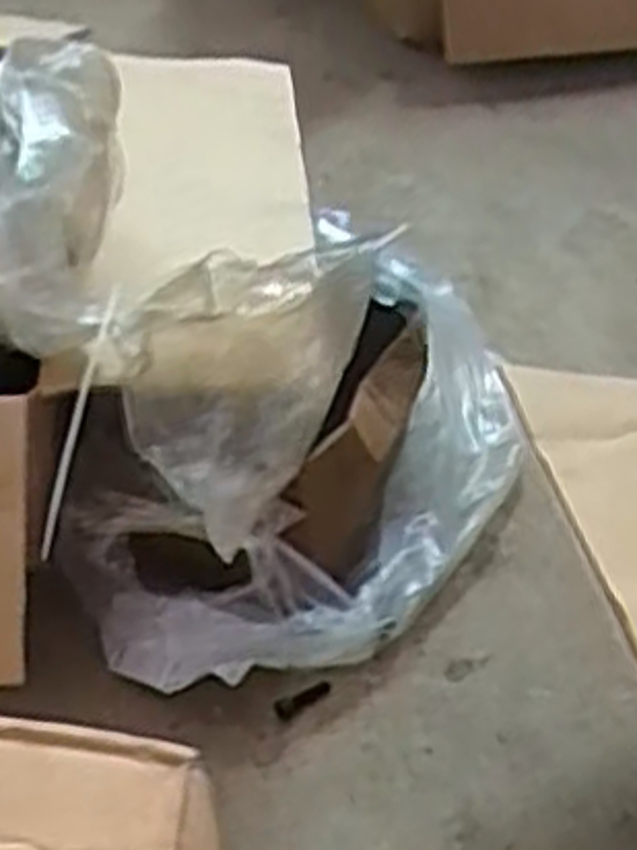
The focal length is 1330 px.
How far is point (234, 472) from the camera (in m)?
0.587
